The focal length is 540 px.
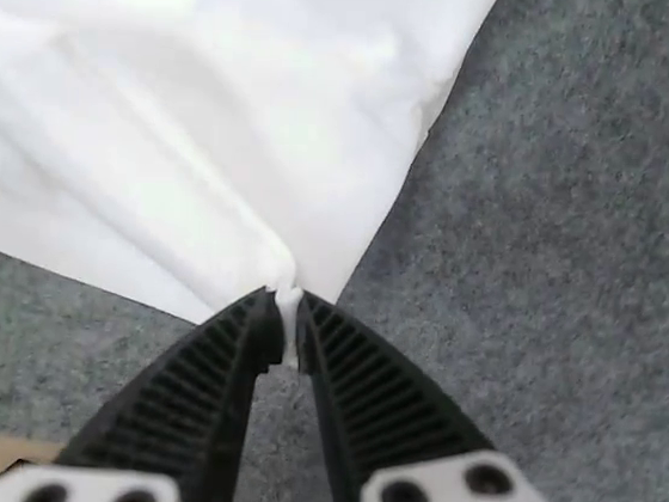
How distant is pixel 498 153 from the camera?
0.591 feet

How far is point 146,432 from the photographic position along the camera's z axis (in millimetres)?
87

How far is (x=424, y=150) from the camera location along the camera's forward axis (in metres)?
0.176

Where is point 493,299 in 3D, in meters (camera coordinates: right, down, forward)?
(0.056, 0.017, 0.195)

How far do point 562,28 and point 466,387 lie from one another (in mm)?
126

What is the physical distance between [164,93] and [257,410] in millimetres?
110

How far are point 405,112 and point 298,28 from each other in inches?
1.57

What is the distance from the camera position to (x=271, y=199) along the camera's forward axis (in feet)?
0.534

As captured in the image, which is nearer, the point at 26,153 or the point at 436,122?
the point at 26,153

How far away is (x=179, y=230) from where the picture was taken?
0.520 feet

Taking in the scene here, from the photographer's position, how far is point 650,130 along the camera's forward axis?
186 millimetres

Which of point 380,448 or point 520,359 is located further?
point 520,359

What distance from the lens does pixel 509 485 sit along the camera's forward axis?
77mm

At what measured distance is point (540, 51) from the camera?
17.3cm

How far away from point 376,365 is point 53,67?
12.0 cm

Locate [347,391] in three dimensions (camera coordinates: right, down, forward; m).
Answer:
(0.002, 0.025, 0.099)

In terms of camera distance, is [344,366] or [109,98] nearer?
[344,366]

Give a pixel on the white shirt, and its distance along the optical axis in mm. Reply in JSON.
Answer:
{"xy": [209, 121], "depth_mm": 157}
